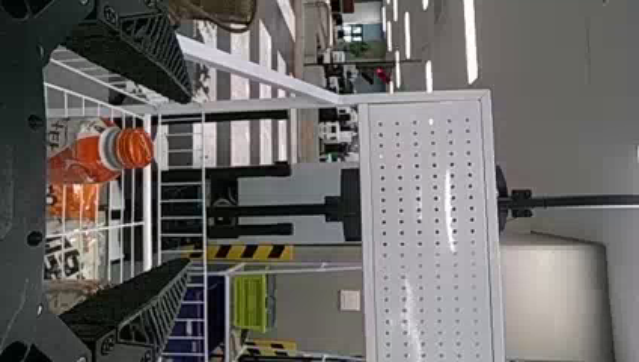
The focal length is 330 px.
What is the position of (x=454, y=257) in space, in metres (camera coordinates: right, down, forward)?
(0.203, 0.117, 0.489)

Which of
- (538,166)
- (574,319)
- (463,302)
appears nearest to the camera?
(463,302)

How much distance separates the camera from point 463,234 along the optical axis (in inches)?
19.50

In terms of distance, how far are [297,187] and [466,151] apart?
1720mm

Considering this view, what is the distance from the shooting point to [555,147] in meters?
2.34

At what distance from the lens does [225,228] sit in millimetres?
1698

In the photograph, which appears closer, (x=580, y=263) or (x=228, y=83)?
(x=580, y=263)

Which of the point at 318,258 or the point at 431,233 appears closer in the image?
the point at 431,233

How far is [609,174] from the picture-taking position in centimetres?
188.1

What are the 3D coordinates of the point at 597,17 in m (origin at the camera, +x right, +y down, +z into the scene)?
(1.750, -1.023, 2.039)

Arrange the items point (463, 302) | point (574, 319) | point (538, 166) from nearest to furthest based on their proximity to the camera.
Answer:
point (463, 302)
point (574, 319)
point (538, 166)

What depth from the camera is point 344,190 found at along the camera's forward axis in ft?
4.67

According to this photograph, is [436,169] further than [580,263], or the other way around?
[580,263]

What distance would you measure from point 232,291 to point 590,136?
7.841ft

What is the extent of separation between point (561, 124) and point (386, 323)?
8.256ft

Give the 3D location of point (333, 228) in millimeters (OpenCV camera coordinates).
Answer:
(92, 317, 2125)

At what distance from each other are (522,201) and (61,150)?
1.43 m

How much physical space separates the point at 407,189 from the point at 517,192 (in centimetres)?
101.2

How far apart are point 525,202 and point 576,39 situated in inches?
66.40

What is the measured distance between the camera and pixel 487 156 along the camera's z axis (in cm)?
50.9

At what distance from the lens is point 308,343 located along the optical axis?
2074 mm

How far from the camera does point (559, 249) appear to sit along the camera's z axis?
1.93 m

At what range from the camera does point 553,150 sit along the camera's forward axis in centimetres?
236.6
